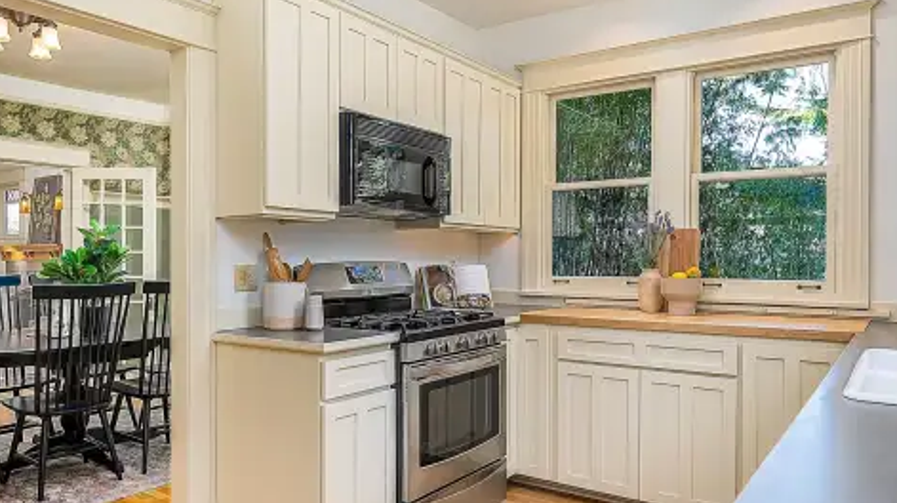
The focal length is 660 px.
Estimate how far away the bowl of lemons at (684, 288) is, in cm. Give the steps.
Edge pixels: (691, 266), (691, 315)
Physical span ≈ 25.5 cm
Apparent span = 315 − 266 = 49 px
Distance from the camera = focal length × physical span / apparent span = 660 × 25.5 / 49 = 343.5 cm
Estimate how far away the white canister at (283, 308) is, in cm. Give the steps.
Edge pixels: (283, 281), (283, 330)
Physical span ≈ 20.5 cm
Apparent span = 330 − 281 = 49 px
Distance from the camera = focal length × physical span / apparent span = 660 × 20.5 / 49 = 276.1 cm
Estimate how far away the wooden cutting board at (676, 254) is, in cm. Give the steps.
Edge pixels: (678, 227), (678, 272)
Physical span ≈ 24.2 cm
Apparent span = 272 − 227 = 45 px
Distance from the camera = focal length × physical span / apparent span = 660 × 24.2 / 45 = 354.9 cm
